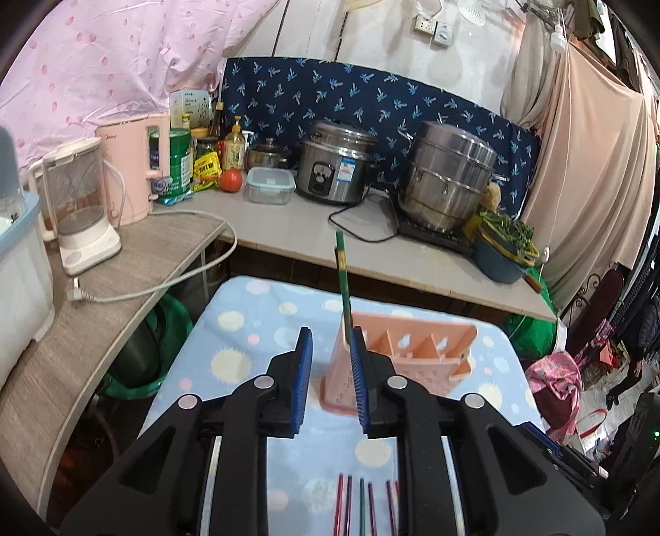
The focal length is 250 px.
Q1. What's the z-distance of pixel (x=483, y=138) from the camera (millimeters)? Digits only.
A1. 850

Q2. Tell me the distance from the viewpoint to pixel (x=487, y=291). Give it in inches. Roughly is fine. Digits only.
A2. 24

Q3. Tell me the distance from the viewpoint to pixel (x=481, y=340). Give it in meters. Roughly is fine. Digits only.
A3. 0.49

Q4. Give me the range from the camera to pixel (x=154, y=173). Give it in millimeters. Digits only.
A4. 451

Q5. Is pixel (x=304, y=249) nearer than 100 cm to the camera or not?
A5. yes

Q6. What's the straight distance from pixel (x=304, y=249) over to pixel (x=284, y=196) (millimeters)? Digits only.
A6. 245

